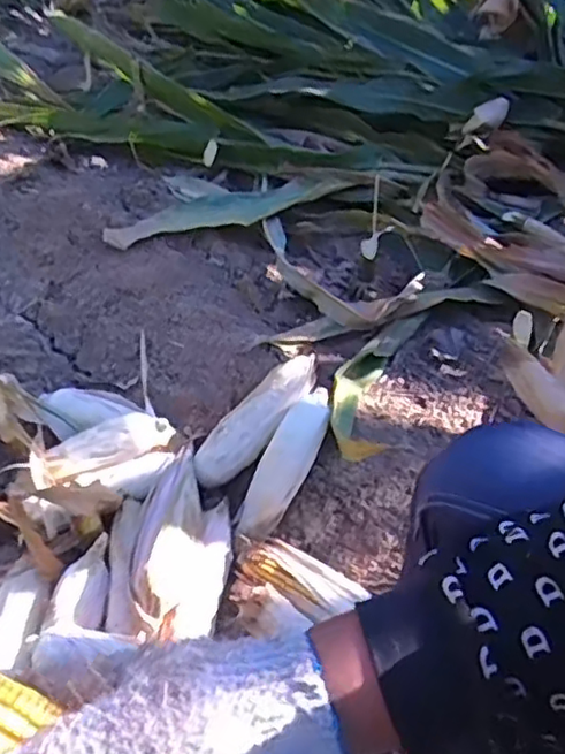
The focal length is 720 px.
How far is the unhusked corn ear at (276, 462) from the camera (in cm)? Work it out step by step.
Endpoints: (323, 387), (248, 537)
Physical size ~ 22.7 cm
Size in pixels = sqrt((323 - 248)**2 + (537 - 387)**2) = 168 px
Distance from the camera = focal length * physical size / size in pixels = 720 * 22.7 / 168 = 97.3 cm
